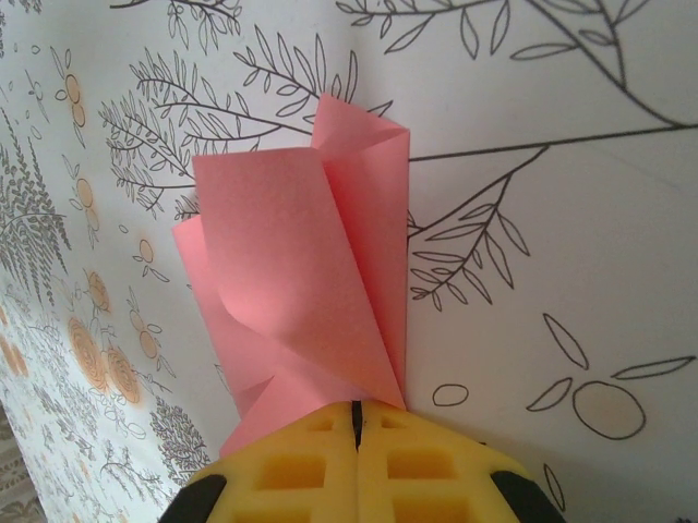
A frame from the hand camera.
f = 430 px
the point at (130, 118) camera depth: 12.1 cm
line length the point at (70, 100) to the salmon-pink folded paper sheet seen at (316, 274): 12.3 cm
